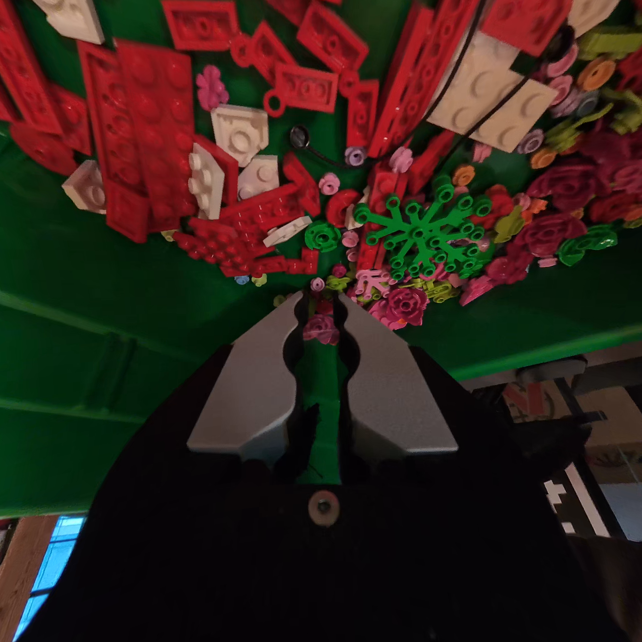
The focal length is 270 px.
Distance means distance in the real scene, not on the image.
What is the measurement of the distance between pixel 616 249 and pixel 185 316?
20.1 cm

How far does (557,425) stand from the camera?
21.8cm

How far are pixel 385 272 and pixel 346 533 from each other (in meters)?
0.111

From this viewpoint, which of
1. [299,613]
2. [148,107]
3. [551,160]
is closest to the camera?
[299,613]

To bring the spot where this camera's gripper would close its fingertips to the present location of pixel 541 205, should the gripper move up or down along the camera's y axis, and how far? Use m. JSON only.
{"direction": "up", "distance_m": 0.031}

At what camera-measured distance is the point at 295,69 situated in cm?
6.7

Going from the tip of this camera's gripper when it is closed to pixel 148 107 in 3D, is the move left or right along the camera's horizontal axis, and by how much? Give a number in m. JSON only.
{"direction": "left", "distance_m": 0.046}

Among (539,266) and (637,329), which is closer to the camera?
(637,329)

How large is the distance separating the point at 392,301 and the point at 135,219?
124 millimetres

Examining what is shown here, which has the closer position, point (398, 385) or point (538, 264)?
point (398, 385)

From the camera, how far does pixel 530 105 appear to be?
0.075m

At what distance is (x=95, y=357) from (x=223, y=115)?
3.38 inches

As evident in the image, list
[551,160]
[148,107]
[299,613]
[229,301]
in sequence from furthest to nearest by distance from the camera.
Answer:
[229,301], [551,160], [148,107], [299,613]

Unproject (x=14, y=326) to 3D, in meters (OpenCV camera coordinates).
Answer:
(-0.086, 0.002, 0.076)

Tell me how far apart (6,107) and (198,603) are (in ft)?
0.418

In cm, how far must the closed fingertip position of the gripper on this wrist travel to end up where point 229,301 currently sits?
4.9

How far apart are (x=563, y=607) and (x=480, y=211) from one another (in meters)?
0.104

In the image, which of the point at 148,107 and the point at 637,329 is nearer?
the point at 148,107

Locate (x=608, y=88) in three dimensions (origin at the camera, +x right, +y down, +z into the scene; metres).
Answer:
(0.083, -0.067, 0.078)

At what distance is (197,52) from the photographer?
7.1cm

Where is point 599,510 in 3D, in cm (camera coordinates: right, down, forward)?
(62.6, 42.6, 60.5)

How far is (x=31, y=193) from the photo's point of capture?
86mm

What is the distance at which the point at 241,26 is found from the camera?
2.64 inches

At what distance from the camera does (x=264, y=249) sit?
123 millimetres

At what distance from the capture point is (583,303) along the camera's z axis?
127mm

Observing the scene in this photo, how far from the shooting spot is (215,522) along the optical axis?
47 millimetres

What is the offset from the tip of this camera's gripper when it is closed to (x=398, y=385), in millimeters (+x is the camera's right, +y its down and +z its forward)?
(23, 34, -72)
